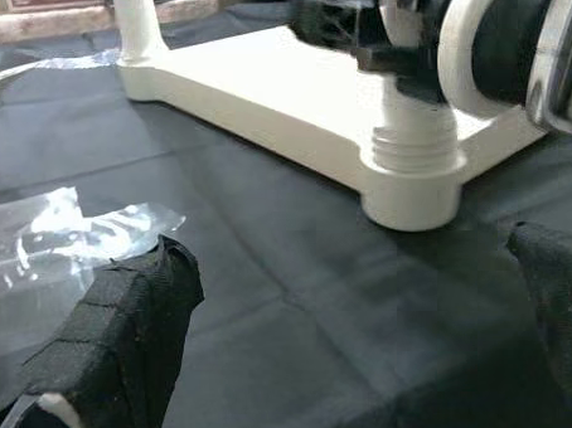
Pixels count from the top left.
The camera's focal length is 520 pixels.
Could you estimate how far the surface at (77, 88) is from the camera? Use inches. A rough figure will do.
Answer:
21 inches.
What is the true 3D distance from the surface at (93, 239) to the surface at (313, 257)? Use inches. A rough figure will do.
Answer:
5 inches.
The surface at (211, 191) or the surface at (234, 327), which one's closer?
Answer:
The surface at (234, 327).
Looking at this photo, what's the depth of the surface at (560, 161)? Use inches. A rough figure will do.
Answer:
13 inches.
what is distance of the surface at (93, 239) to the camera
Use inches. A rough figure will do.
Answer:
11 inches.
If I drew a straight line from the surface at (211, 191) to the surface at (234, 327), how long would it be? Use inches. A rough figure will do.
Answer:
5 inches.
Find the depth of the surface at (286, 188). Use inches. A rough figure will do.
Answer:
12 inches.
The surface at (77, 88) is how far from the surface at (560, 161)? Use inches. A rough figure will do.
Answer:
18 inches.
